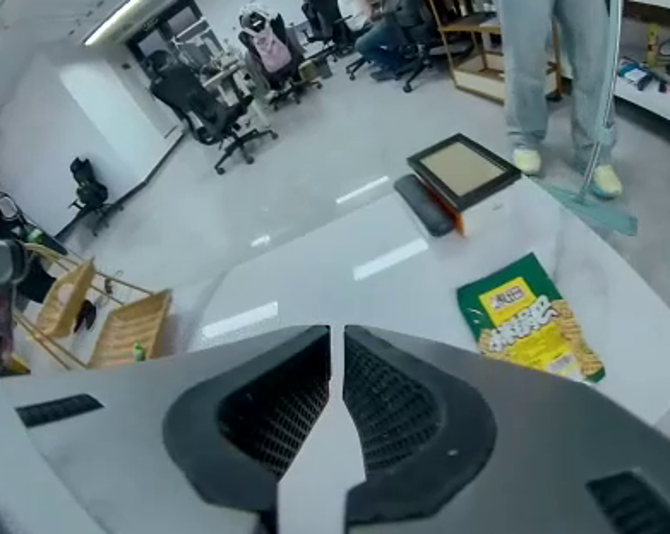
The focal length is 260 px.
- What's the distance between the brown lid near (460, 172) and the spot at (370, 230)?
1: 11.9 cm
2: 7.9 cm
3: 18.1 cm
- 3
- Quick one: depth of the brown lid near (460, 172)?
1: 33.5 cm
2: 16.0 cm
- 1
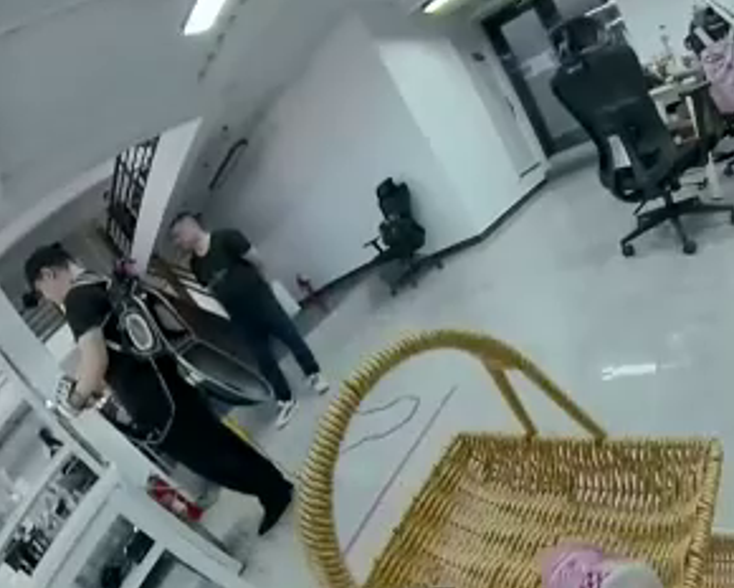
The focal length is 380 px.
- What's the distance between the spot at (261, 236) and the basket near (522, 520)?
1: 859.5 cm
2: 607.4 cm
- 2
- Quick one: depth of the basket near (522, 520)?
1: 19.6 cm
2: 9.9 cm
- 1
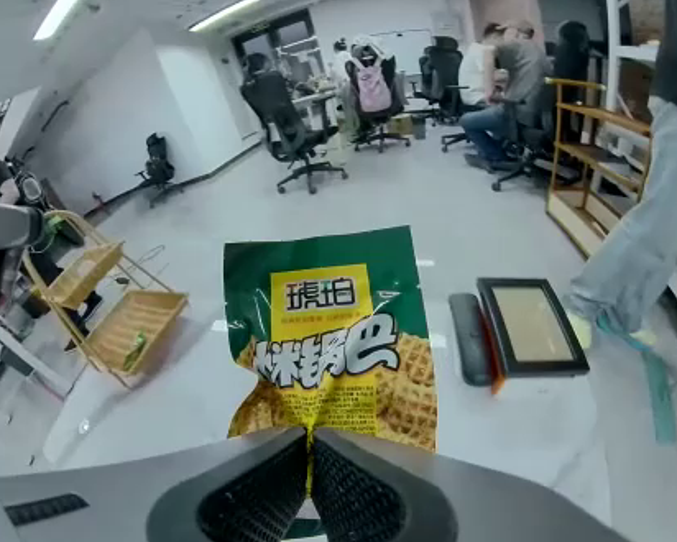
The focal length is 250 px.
- What's the distance between the spot at (350, 169) and the snack packet near (332, 349)?
1: 252.1 cm
2: 128.1 cm
- 1
- Quick one: depth of the snack packet near (332, 349)?
1: 12.3 cm
2: 7.2 cm
- 1
